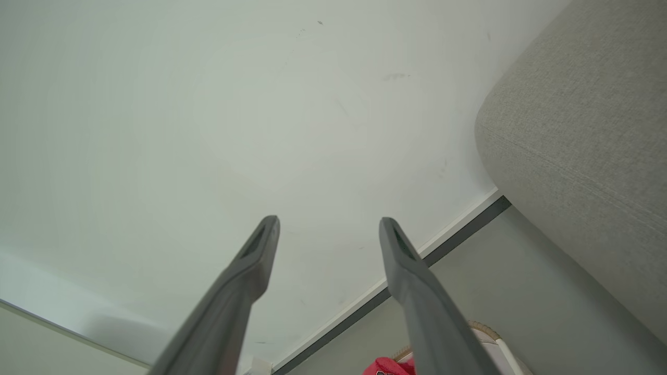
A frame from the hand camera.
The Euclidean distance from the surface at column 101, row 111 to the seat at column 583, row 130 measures 78.2cm.
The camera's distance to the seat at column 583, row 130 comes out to 21.9cm.
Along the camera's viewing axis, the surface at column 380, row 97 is 50.2cm out.
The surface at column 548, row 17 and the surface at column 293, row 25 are 45.7cm apart.
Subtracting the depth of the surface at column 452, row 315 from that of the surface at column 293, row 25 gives 37.5cm.
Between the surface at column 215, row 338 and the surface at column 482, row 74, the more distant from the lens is the surface at column 482, row 74.
